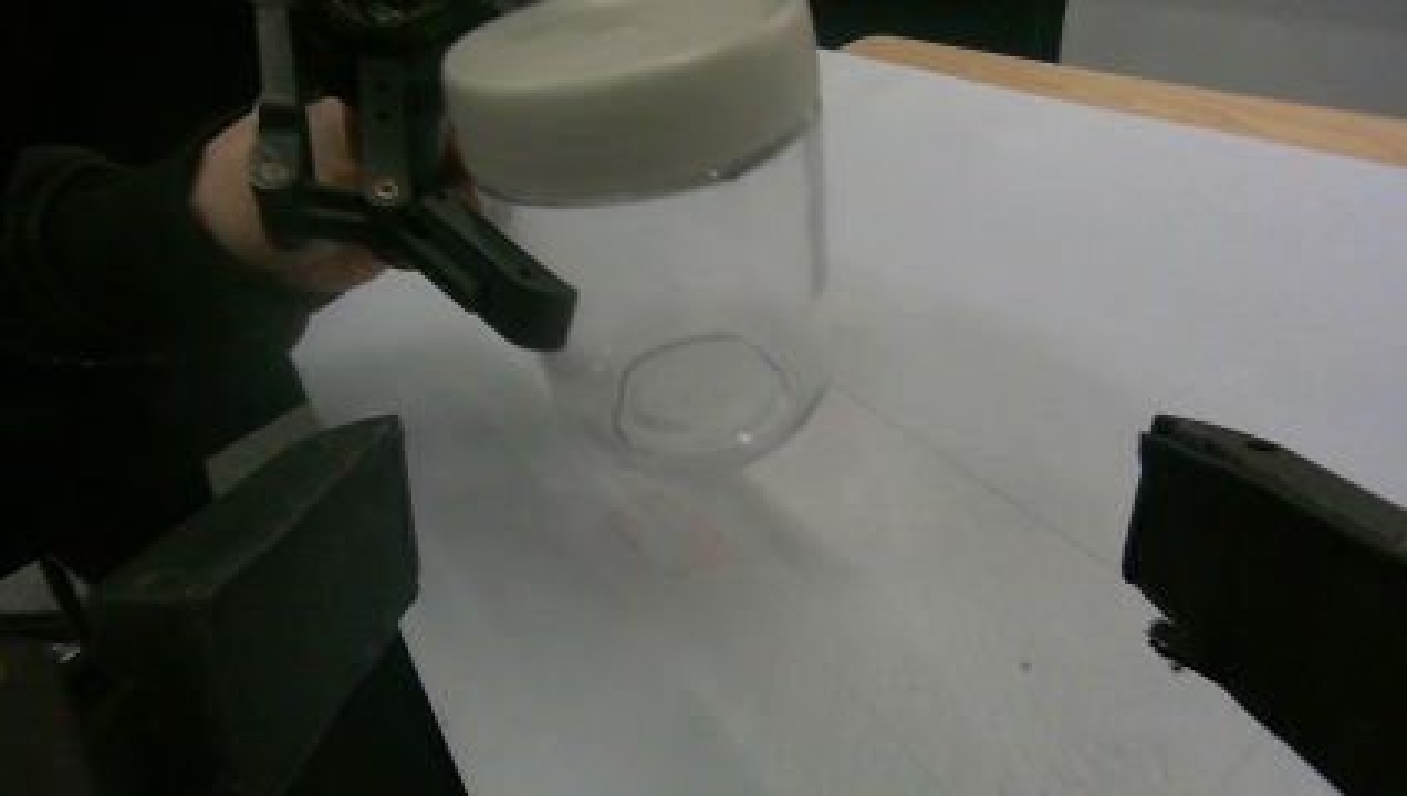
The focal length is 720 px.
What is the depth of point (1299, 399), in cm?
26.6
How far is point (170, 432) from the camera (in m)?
0.323
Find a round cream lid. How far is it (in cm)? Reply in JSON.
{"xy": [622, 97], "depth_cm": 12.8}
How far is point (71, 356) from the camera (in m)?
0.271
